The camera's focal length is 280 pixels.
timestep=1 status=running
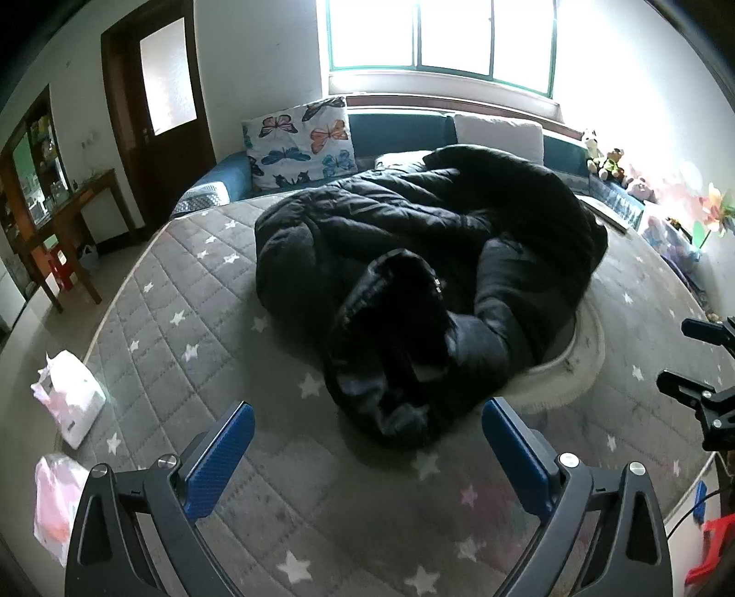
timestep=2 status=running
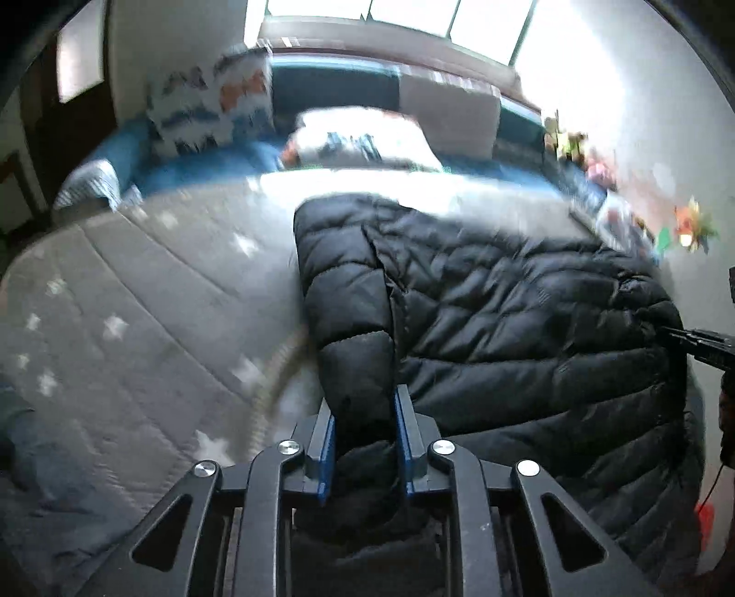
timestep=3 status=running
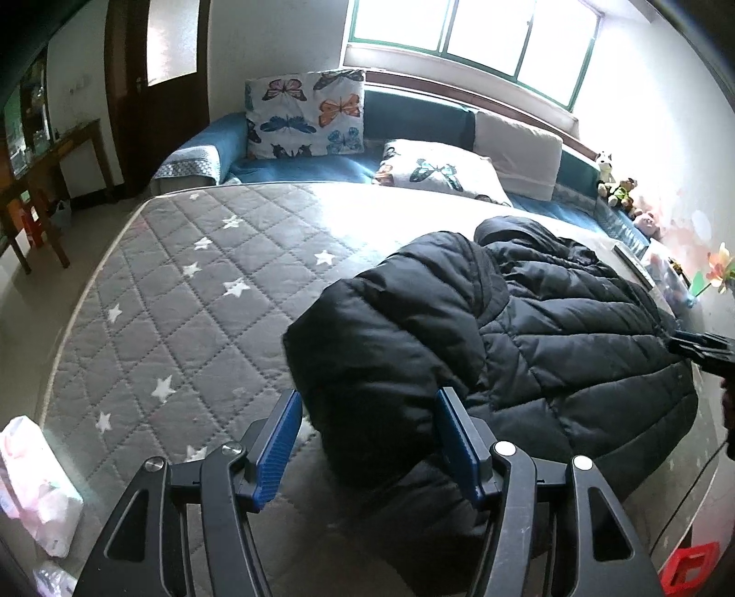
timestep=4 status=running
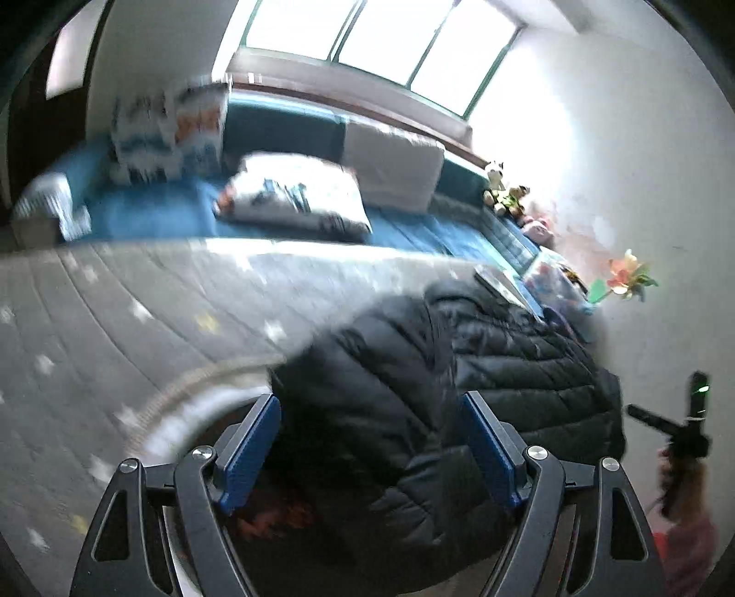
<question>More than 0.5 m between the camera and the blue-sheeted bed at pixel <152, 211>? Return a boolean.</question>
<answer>true</answer>
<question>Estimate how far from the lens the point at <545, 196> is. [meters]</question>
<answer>1.514 m</answer>
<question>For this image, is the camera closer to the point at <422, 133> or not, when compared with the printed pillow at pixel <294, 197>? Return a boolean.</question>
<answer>false</answer>
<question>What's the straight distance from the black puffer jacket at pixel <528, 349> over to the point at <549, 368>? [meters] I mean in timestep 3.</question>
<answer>0.019 m</answer>
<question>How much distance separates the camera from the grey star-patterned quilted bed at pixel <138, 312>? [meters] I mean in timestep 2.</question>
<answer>0.181 m</answer>
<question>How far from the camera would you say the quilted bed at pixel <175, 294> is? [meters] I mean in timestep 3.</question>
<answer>0.258 m</answer>
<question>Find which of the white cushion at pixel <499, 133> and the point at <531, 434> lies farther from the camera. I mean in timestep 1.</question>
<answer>the white cushion at pixel <499, 133></answer>
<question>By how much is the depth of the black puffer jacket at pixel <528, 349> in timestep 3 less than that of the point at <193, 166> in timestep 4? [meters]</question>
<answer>0.848 m</answer>
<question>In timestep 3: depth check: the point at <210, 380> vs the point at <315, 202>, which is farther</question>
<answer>the point at <315, 202></answer>
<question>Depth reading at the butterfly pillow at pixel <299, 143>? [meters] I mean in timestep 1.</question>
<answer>1.355 m</answer>
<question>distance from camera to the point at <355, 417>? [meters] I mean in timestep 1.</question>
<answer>0.178 m</answer>
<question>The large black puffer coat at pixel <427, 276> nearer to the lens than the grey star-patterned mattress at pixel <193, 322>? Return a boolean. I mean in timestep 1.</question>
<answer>true</answer>
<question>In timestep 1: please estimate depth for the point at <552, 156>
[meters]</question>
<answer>1.442 m</answer>
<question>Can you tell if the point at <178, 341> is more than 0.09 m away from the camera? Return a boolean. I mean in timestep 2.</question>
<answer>true</answer>
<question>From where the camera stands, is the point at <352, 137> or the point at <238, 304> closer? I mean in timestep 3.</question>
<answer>the point at <238, 304></answer>
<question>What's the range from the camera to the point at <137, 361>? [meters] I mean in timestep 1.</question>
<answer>0.265 m</answer>
